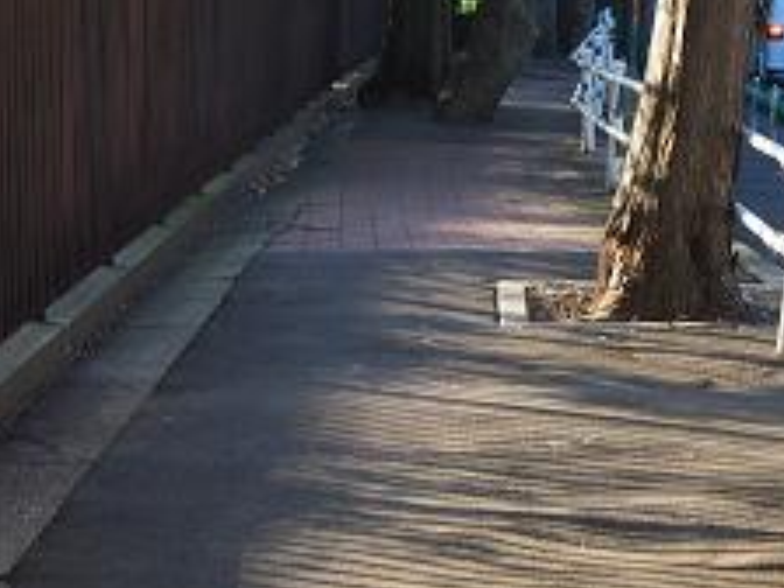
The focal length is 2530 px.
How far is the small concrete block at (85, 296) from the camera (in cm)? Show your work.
Edge pixels: (46, 322), (116, 261)
True size ≈ 43.1 cm
Apparent size = √((116 - 46)² + (322 - 261)²) = 93 px
Depth = focal length × true size / apparent size = 2530 × 43.1 / 93 = 1172.5 cm
